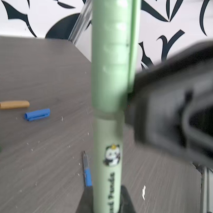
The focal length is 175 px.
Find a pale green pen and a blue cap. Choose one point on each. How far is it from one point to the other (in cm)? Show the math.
Pale green pen: at (107, 164), depth: about 6.3 cm
Blue cap: at (37, 115), depth: about 37.5 cm
Difference in the image plane: about 14.3 cm
Depth difference = 37.5 - 6.3 = 31.2 cm
Total distance = sqrt(difference in the image plane^2 + depth difference^2) = sqrt(14.3^2 + 31.2^2) = 34.3 cm
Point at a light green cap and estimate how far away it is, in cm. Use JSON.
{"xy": [113, 28], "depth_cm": 5.2}
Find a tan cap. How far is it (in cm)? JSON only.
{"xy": [13, 105], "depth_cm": 35.7}
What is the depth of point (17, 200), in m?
0.255
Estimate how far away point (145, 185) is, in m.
0.421
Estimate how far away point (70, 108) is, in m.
0.467
